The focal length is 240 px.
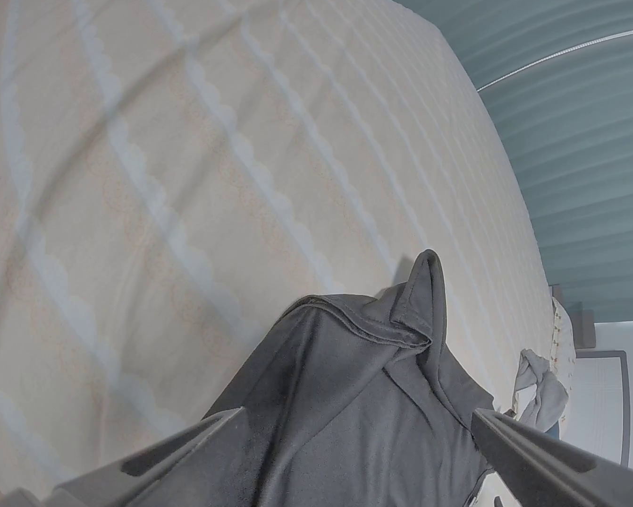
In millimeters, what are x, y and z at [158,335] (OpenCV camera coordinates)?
(-93, 43, 126)

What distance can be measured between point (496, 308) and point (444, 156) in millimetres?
309

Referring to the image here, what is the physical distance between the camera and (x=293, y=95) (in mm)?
224

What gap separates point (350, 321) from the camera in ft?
0.63

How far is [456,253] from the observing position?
0.33m

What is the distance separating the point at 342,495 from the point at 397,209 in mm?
293

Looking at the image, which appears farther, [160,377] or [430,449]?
[430,449]

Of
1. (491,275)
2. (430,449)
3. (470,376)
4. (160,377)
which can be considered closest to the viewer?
(160,377)

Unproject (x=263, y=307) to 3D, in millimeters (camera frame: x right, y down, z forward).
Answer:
(-36, 36, 164)

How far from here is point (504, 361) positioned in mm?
384

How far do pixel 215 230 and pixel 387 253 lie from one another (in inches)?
6.36

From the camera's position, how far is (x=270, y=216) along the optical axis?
0.18m

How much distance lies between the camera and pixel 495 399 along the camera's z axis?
1.094 ft

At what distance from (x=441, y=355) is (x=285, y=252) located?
211mm

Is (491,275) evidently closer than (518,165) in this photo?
Yes

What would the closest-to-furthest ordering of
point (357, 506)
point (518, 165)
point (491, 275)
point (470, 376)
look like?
point (357, 506) → point (470, 376) → point (491, 275) → point (518, 165)

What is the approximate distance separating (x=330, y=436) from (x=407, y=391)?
9.7cm

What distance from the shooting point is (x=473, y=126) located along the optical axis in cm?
58.3

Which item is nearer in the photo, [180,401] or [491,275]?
[180,401]

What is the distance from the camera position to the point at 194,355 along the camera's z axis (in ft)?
0.43

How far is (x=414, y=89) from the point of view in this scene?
39.4 cm

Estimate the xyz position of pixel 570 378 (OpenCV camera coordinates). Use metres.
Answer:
(1.305, 0.597, 0.729)

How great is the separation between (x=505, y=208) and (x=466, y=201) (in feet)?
1.11
